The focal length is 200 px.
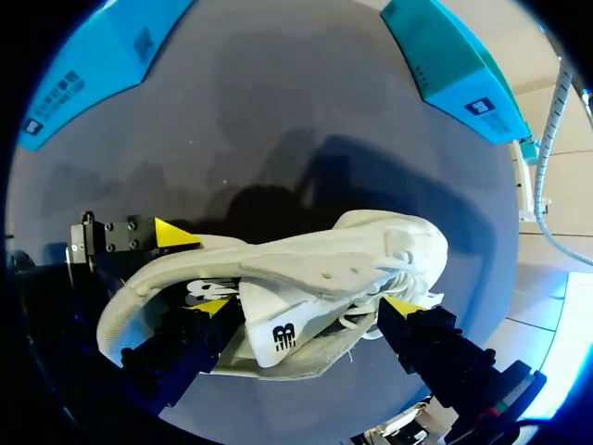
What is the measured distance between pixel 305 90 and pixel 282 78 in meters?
0.030

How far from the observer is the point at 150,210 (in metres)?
0.137

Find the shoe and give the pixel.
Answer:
[306, 260]

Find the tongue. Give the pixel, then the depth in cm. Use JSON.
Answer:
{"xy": [283, 335], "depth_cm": 7.8}

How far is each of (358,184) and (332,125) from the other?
2.75 inches

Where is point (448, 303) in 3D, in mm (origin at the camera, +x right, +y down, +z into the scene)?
(243, 132, 258)

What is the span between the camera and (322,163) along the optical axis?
18.4cm

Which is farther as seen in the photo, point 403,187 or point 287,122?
point 403,187

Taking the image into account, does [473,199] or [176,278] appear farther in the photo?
[473,199]

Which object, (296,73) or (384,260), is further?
(296,73)

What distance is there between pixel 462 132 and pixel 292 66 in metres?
0.348

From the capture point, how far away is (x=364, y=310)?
0.366 feet

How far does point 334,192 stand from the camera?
189 millimetres

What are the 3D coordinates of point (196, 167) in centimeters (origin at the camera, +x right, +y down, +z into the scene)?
(-10.2, -5.5, 15.0)

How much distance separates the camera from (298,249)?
10.0 centimetres

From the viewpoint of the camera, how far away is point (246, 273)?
8.0 cm

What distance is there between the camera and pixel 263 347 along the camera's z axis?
0.072 meters

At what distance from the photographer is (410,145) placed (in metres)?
0.219

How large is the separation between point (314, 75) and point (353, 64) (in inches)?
2.87
